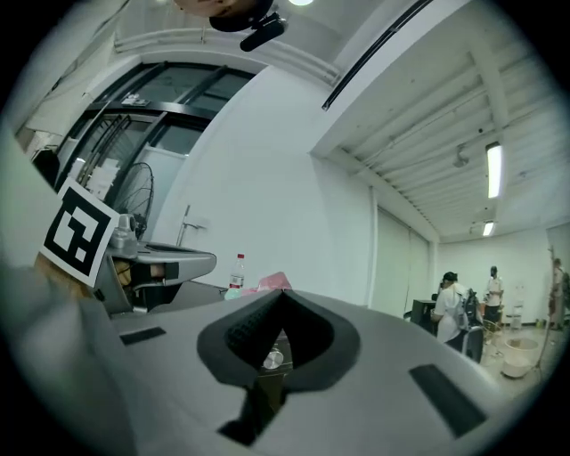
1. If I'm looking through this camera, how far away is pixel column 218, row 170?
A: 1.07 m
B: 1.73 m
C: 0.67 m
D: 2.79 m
A
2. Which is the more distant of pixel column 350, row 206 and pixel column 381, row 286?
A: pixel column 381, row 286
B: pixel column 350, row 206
A
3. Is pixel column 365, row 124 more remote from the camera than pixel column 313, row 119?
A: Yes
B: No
B
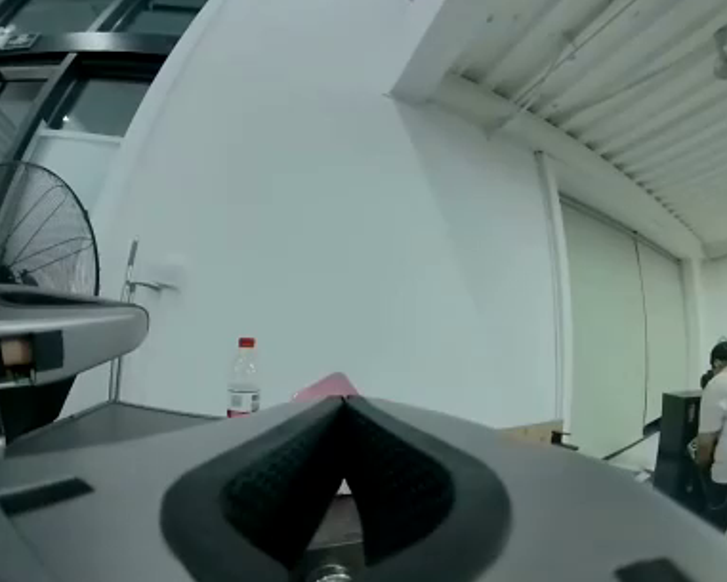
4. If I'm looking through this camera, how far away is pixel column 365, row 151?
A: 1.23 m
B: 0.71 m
A
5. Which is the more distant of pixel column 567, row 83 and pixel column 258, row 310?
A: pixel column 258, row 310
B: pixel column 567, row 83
B
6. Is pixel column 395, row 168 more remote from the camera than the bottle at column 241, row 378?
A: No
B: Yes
B
